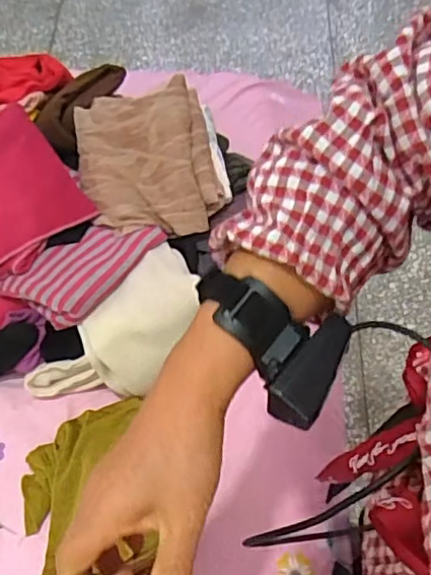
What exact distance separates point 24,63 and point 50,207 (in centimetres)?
34.8

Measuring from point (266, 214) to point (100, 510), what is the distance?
19.4 centimetres

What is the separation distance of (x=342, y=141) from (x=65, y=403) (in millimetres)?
585

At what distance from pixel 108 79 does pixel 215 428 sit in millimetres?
786

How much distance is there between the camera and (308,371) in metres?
0.35

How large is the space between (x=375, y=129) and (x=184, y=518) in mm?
242

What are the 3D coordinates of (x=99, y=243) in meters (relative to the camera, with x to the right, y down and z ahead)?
(-0.162, -0.061, 0.826)

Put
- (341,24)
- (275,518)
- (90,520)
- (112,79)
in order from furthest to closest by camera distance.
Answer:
1. (341,24)
2. (112,79)
3. (275,518)
4. (90,520)

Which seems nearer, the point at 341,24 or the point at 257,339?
the point at 257,339

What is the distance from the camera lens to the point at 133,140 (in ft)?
2.83

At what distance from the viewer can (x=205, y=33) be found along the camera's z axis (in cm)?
201.8

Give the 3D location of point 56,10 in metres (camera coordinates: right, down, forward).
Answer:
(-0.546, -0.945, 2.049)

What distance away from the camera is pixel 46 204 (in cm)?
81.6

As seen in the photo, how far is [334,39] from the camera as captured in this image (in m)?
1.96

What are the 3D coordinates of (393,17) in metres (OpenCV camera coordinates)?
(0.572, -0.865, 1.983)

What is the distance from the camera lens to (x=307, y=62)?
192.8 centimetres

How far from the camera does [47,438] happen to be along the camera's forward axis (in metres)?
0.78

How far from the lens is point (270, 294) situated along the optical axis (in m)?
0.35

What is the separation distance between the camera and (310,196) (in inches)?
13.84

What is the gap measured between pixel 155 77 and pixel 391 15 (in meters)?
1.16

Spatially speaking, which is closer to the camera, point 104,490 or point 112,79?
point 104,490

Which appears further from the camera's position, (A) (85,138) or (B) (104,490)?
(A) (85,138)

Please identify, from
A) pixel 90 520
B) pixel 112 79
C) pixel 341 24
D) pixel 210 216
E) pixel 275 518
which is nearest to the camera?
pixel 90 520
